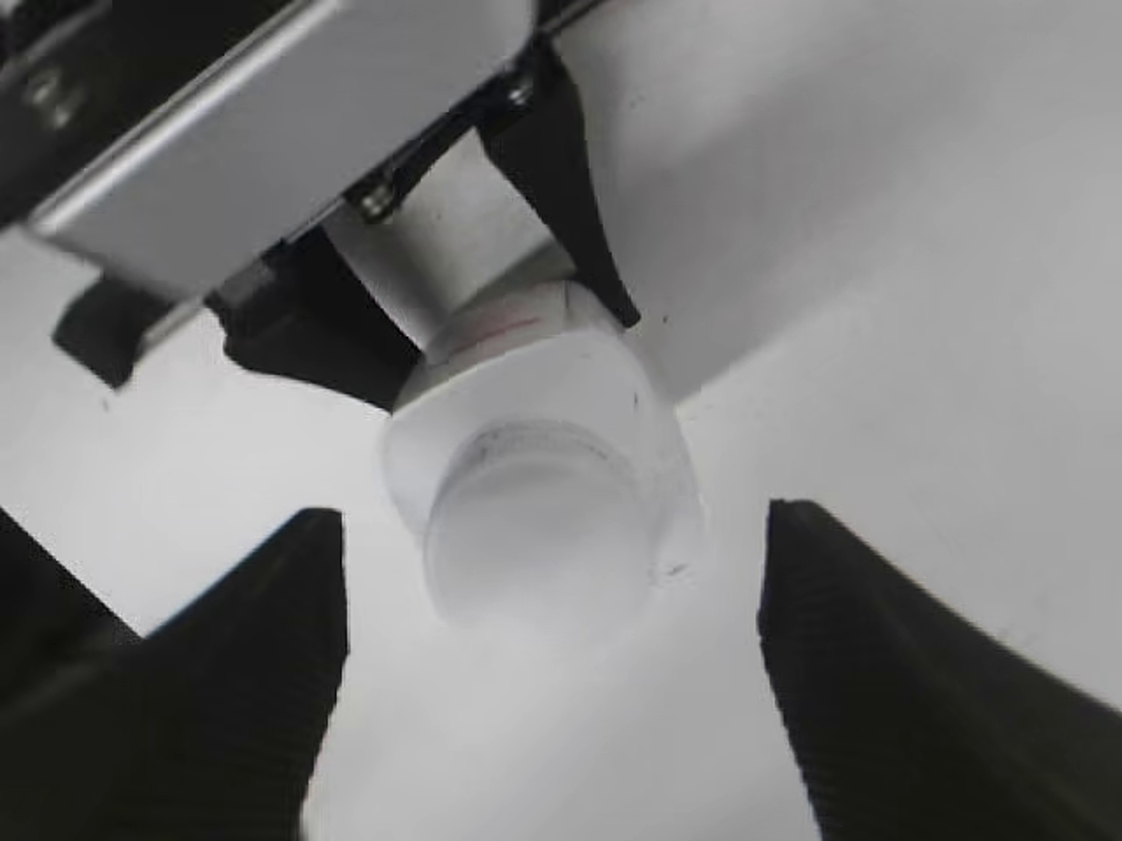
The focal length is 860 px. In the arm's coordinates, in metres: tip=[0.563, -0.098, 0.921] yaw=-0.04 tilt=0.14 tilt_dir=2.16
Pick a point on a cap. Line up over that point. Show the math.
Cap: at (535, 524)
Going straight down, the gripper lands at: (566, 483)
Gap right in the image ≈ -0.005 m
Gap up in the image ≈ -0.007 m
Image right, in the arm's axes = (cos(yaw), sin(yaw)) = (cos(-0.04), sin(-0.04)) = (0.999, -0.040)
Image up, in the arm's axes = (-sin(yaw), cos(yaw)) = (0.040, 0.999)
Move = gap right · image right + gap up · image up = -0.005 · (0.999, -0.040) + (-0.007) · (0.040, 0.999) = (-0.005, -0.007) m
New position = tip + move = (0.563, -0.098) + (-0.005, -0.007) = (0.558, -0.105) m
Distance to move = √((-0.005)² + (-0.007)²) = 0.009 m
Lined up already (within 0.02 m)? 0.009 < 0.02, so yes
